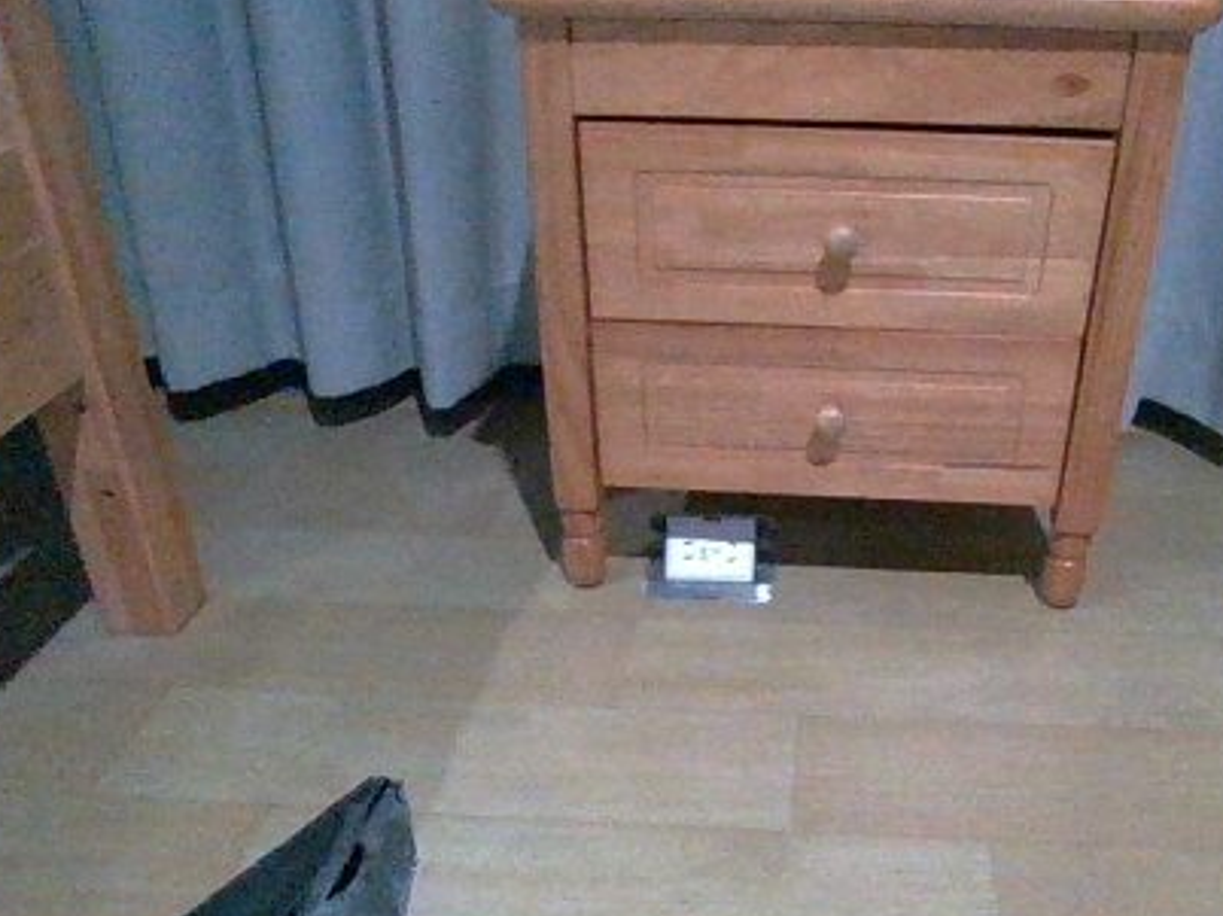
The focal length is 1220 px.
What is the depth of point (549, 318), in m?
0.911
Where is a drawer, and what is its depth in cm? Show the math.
Location: (716, 223)
Endpoints: (585, 219), (1099, 237)
Size in the image = √((1099 - 585)² + (237 - 219)²) = 514 px
Real size ≈ 36.5 cm
Depth = focal length × real size / size in the image = 1220 × 36.5 / 514 = 86.6 cm
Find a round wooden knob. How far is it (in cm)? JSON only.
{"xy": [825, 439], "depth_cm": 95.0}
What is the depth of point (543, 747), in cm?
89.5
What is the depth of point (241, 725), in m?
0.913
